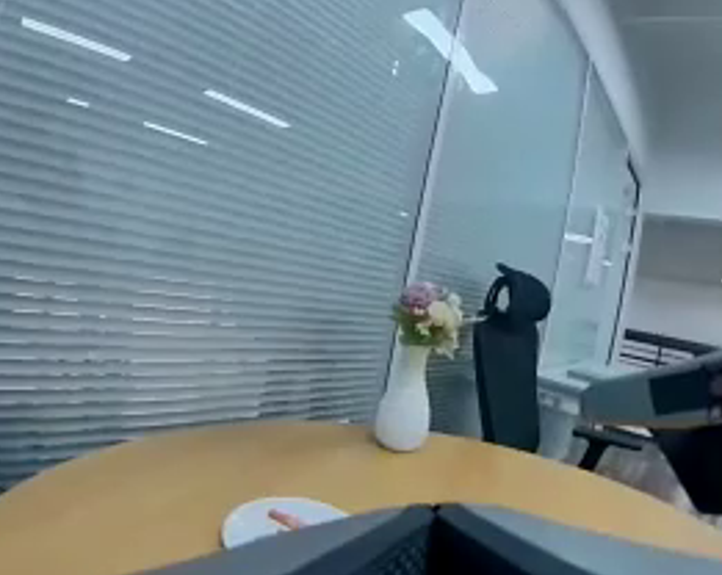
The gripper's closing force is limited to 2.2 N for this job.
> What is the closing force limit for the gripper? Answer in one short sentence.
The closing force limit is 2.2 N.
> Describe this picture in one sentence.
A round wooden-looking table beside a glass wall with blinds holds a white vase of flowers and a white plate with a small pinkish item on it, with a black office chair behind and dark gripper parts at the edge of the view.
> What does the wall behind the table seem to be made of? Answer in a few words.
Glass panels with blinds
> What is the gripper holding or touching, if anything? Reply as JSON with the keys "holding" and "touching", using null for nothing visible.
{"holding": null, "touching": null}
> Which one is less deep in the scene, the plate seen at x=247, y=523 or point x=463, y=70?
the plate seen at x=247, y=523
